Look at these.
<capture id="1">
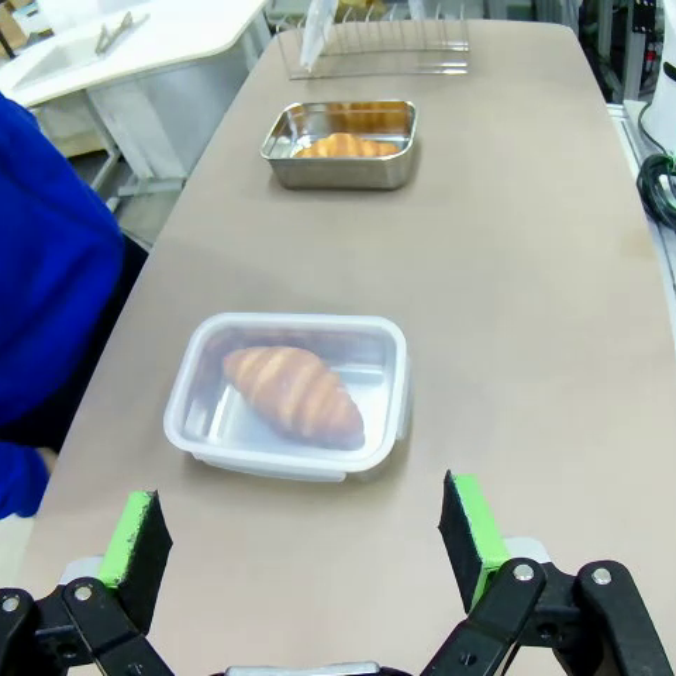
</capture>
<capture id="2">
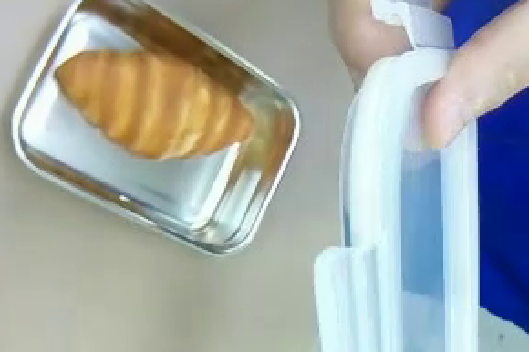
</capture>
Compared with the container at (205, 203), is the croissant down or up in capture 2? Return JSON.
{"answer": "up"}
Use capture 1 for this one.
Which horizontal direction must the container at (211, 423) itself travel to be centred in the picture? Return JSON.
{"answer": "right"}
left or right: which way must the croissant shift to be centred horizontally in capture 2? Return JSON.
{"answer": "right"}
